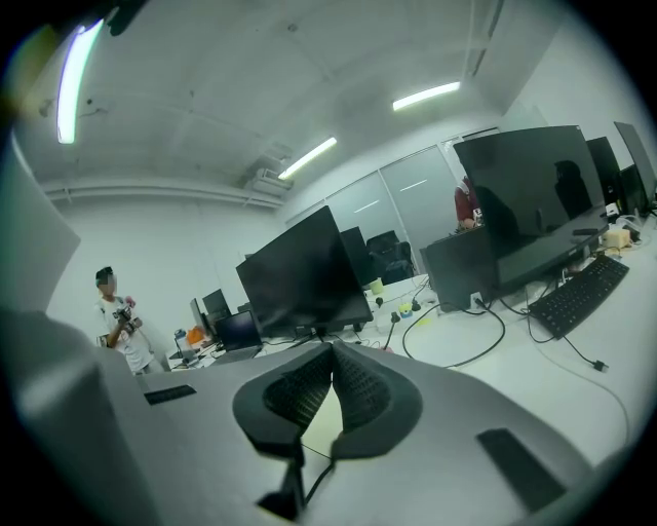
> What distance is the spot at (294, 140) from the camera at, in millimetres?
2766 millimetres from the camera.
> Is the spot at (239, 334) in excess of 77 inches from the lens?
nope
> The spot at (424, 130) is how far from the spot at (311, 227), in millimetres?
Estimated: 3561 millimetres.
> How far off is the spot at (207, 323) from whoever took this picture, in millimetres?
About 1236 millimetres.
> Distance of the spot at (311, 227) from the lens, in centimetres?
47.8 centimetres or so.
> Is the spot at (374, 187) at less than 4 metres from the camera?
yep
